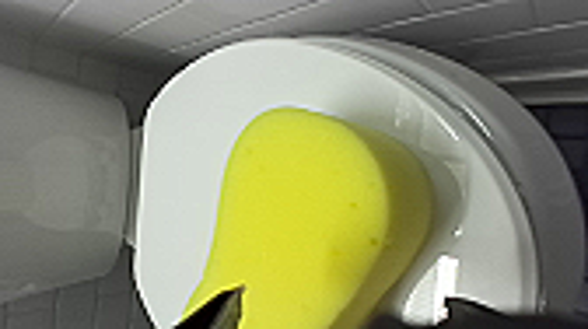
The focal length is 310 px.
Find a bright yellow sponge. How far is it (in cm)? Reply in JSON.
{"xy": [323, 218], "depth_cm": 15.9}
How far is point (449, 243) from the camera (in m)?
0.17
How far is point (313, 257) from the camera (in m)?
0.16
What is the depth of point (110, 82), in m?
0.63
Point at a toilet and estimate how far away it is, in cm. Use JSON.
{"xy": [502, 257], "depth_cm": 15.5}
